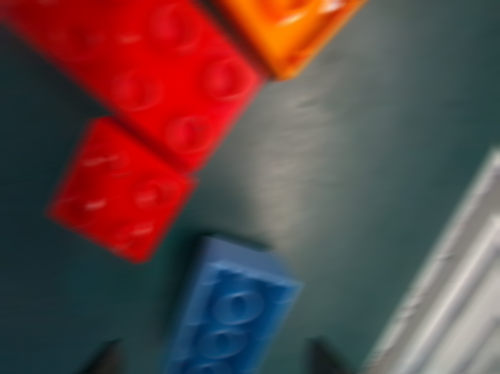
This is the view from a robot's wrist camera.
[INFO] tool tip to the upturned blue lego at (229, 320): 0.5 in
